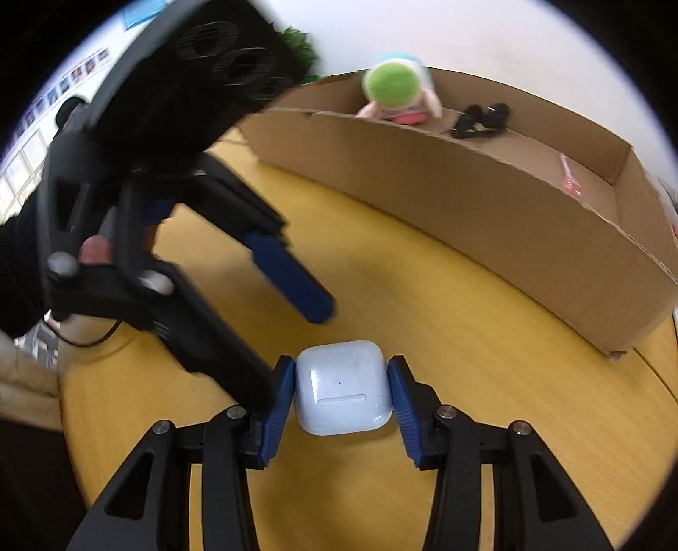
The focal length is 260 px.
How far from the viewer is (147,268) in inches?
2.03

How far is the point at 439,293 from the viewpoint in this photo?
5.90 inches

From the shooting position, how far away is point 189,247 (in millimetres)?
214

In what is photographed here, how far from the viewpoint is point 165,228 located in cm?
24.8

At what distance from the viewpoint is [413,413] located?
0.076m

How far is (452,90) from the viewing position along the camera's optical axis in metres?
0.310

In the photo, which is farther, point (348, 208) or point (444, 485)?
point (348, 208)

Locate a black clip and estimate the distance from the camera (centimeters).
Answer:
(479, 118), 25.9 centimeters

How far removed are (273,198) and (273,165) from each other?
0.088 m

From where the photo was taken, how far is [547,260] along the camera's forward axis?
0.106 m

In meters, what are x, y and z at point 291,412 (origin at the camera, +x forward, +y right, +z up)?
(0.120, -0.024, -0.060)

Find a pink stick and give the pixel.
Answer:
(569, 178)

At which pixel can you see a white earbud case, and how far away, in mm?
[343, 388], 102 mm

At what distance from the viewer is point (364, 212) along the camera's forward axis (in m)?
0.204

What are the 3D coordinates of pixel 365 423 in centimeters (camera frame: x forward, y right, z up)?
(9.8, 1.1, -5.4)

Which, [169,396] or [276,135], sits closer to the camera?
[169,396]

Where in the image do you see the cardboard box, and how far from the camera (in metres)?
[466, 203], 0.130 metres

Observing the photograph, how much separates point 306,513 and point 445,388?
0.304 feet

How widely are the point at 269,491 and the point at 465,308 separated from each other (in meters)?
0.148

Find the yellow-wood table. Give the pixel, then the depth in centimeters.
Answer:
(466, 402), 11.0 centimeters

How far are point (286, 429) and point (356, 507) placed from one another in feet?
0.174
